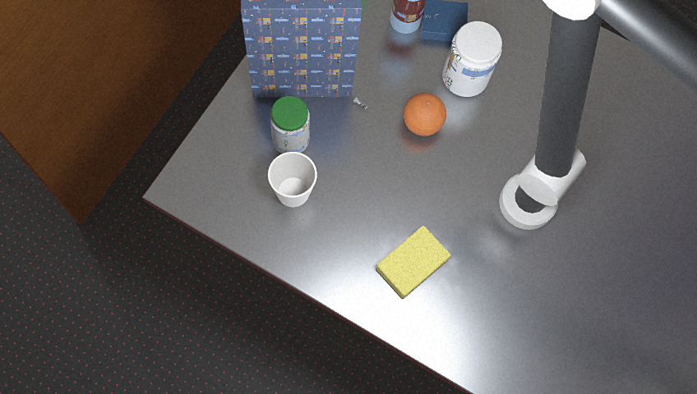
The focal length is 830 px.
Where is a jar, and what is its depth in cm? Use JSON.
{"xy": [472, 58], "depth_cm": 144.7}
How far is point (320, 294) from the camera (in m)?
1.438
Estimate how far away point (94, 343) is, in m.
2.116
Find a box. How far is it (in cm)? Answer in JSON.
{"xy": [443, 19], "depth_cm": 159.7}
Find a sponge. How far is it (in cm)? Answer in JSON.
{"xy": [413, 262], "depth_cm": 142.8}
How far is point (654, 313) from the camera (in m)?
1.456
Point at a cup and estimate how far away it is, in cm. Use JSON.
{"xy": [292, 178], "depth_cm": 150.1}
